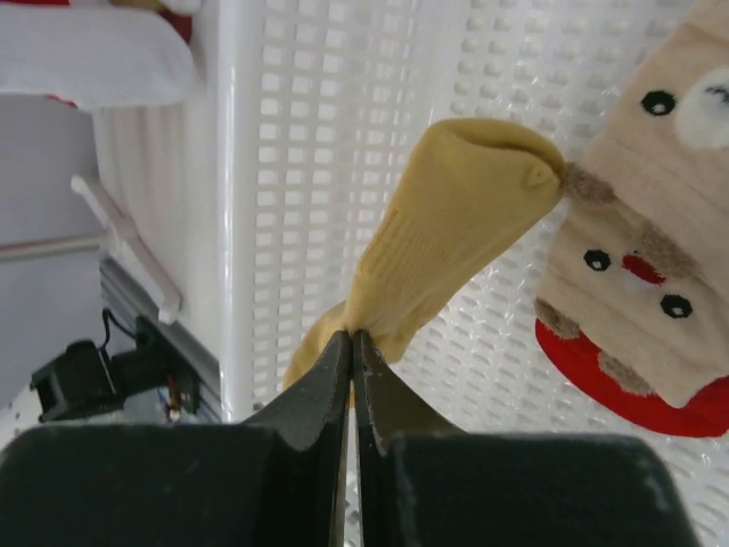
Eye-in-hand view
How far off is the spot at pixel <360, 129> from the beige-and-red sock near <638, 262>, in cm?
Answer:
14 centimetres
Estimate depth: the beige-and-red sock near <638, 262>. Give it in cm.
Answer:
16 centimetres
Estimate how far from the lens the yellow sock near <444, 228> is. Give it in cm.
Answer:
14 centimetres
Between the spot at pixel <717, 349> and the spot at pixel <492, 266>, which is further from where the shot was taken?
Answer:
the spot at pixel <492, 266>
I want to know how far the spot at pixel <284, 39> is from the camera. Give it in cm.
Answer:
19 centimetres
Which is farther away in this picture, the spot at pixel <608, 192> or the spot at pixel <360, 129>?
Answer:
the spot at pixel <360, 129>
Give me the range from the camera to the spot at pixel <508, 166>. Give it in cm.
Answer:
14 centimetres
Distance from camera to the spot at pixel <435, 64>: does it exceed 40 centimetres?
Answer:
no
